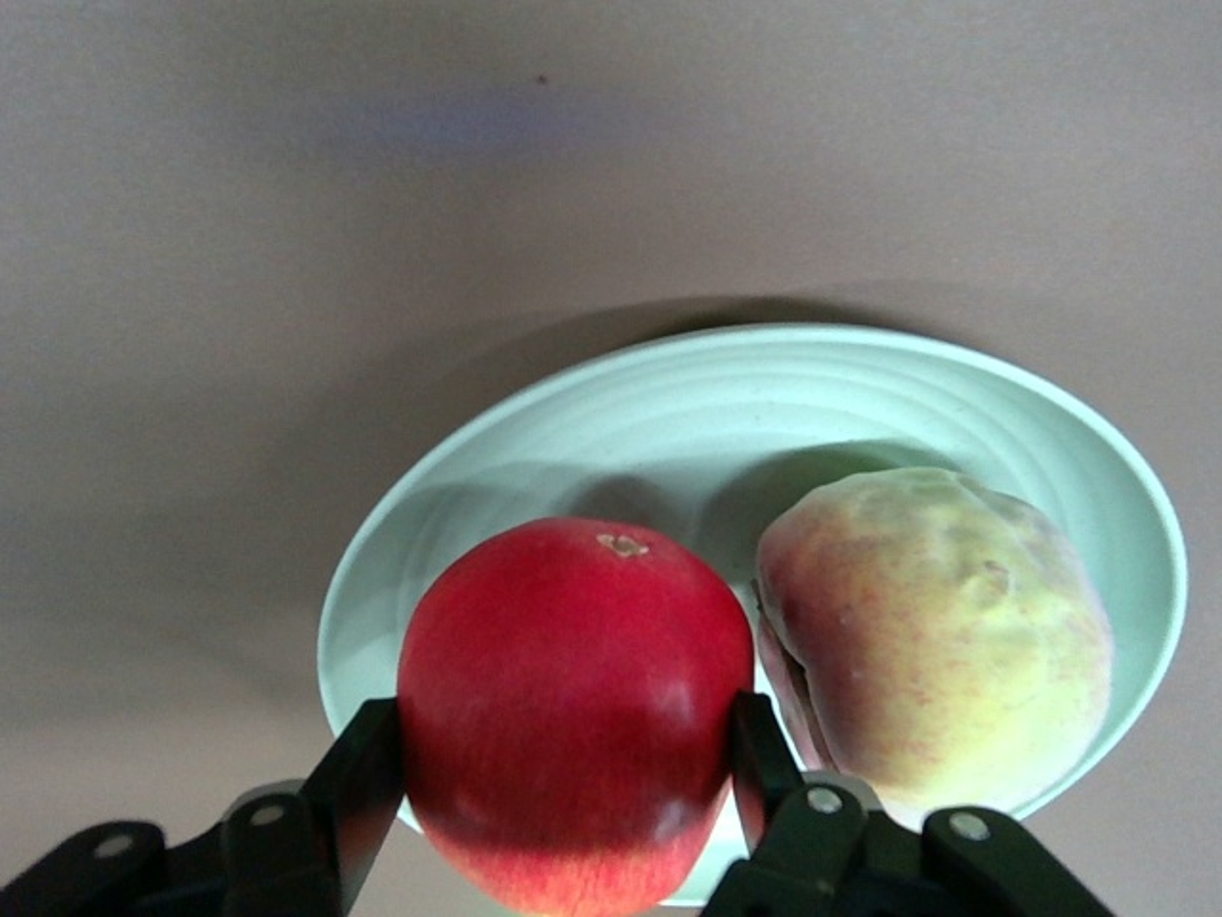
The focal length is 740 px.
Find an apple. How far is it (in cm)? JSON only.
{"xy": [579, 658], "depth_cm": 12.3}
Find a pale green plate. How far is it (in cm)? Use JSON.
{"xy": [694, 438], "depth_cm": 16.9}
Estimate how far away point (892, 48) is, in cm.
13.1
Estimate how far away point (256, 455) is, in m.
0.179
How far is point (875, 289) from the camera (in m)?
0.157
